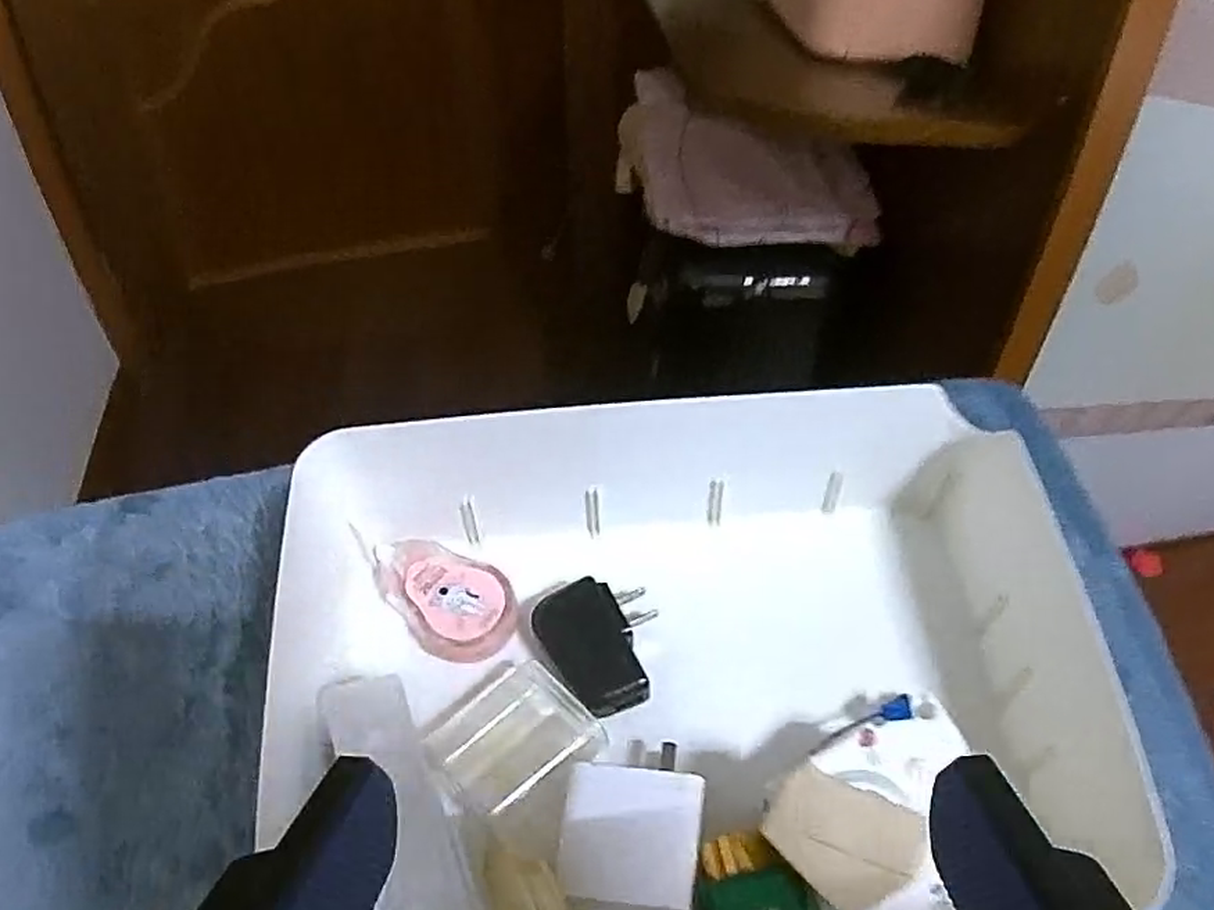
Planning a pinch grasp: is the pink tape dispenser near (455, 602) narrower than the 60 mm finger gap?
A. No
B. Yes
B
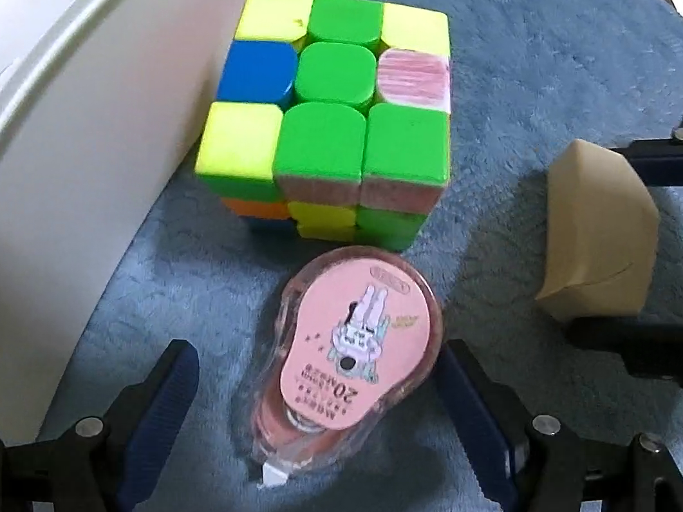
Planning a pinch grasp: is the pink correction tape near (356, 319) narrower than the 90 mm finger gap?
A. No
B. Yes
B
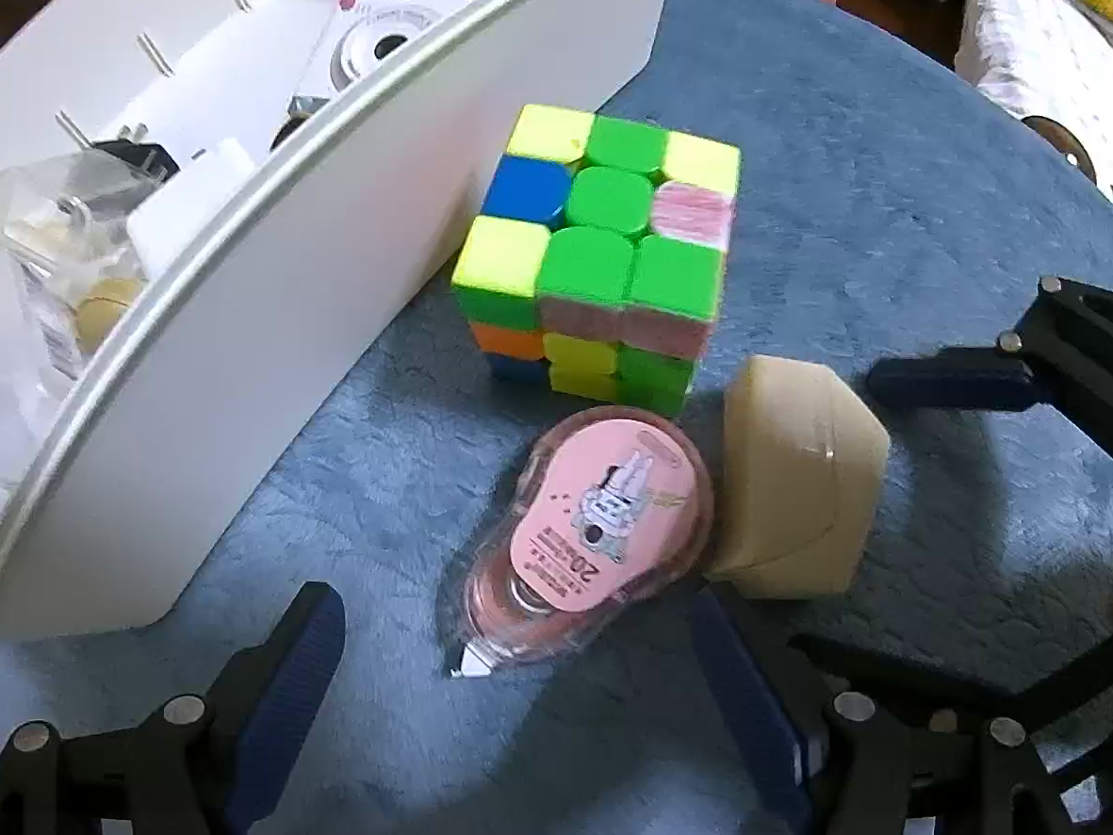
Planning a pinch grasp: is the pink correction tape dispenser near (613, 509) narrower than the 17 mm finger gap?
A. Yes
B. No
B
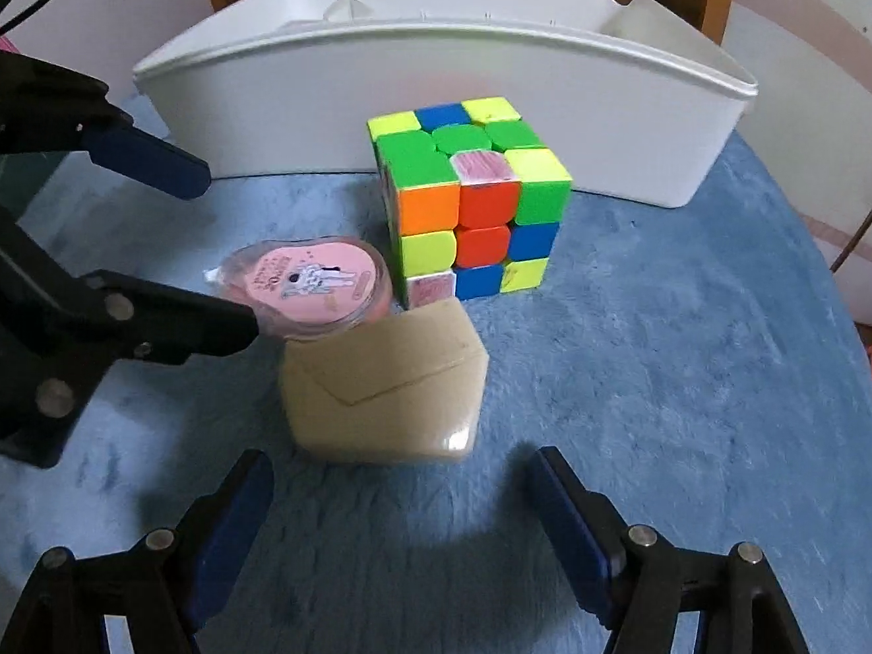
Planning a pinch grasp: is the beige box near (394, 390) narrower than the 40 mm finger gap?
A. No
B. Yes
A
